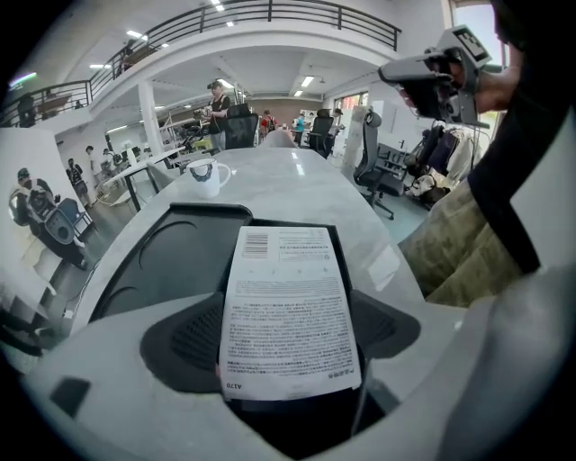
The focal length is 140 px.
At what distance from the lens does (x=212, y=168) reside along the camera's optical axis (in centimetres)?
30.0

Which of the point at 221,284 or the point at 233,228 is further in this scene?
the point at 233,228

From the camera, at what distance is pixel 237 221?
17.3 centimetres

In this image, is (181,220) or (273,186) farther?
(273,186)

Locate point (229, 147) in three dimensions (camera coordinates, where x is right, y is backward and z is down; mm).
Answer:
(-808, -1617, -1089)

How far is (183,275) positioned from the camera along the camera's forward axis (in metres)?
0.113

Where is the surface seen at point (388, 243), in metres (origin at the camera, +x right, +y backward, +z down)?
(0.200, -0.238, 0.034)

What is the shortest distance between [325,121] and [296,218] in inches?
98.78

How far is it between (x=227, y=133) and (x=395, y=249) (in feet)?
6.938

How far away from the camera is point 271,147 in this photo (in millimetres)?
1509

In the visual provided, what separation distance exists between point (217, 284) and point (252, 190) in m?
0.314

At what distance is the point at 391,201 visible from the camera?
6.302 ft

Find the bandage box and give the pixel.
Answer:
[289,306]

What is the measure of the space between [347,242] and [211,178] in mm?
347

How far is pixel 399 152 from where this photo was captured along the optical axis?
76.45 inches

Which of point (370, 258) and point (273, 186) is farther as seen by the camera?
point (273, 186)

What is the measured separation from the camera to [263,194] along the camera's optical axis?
1.194 ft

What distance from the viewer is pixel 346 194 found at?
38.5cm
